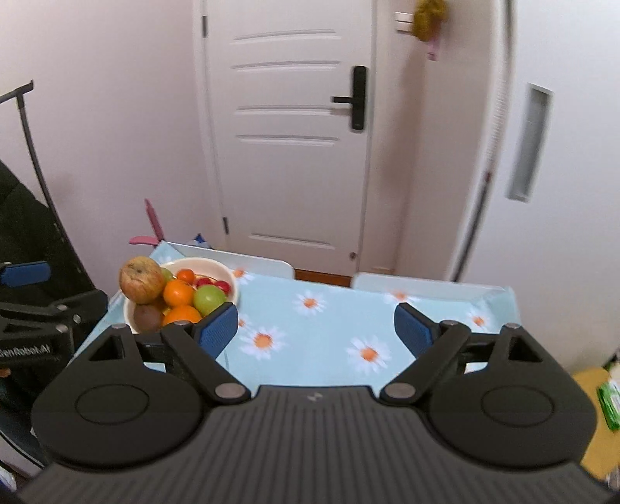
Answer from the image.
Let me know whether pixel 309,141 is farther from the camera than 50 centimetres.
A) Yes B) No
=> A
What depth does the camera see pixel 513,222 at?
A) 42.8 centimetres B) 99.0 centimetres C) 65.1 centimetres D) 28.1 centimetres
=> A
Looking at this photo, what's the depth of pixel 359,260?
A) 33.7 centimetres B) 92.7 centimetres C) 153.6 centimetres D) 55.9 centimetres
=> C
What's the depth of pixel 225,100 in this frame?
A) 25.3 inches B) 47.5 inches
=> B
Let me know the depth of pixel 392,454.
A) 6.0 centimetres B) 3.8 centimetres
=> B
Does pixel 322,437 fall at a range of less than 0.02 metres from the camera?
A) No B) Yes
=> A
